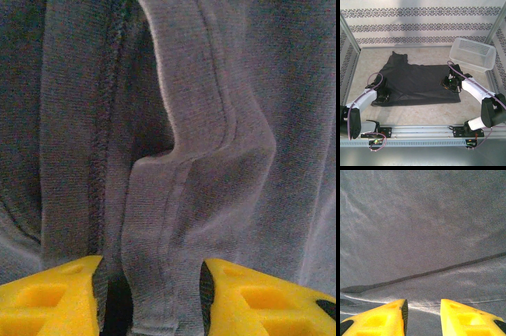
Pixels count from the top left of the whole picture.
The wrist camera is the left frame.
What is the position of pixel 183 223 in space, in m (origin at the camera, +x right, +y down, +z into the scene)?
(0.006, 0.023, 0.114)

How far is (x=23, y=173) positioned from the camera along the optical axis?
9.3 centimetres

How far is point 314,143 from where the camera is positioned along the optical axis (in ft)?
0.389

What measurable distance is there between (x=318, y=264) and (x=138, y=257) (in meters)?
0.122

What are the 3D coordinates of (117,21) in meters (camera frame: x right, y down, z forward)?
(-0.015, -0.044, 0.082)

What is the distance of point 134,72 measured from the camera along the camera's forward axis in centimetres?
9.1

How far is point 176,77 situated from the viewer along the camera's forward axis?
8.5 cm

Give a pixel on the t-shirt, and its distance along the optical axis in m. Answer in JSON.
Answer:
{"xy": [163, 231], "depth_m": 0.109}

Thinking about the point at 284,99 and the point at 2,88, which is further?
the point at 284,99

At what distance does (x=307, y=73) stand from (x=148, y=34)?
0.065m

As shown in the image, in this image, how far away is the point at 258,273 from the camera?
0.080 meters

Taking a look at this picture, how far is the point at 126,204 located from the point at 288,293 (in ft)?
0.196

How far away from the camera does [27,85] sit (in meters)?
0.085

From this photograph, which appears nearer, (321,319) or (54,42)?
(321,319)

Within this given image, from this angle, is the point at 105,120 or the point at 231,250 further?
the point at 231,250

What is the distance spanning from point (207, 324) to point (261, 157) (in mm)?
66

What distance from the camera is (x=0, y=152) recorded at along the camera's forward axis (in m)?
0.087

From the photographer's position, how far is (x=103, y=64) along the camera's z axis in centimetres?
8.6
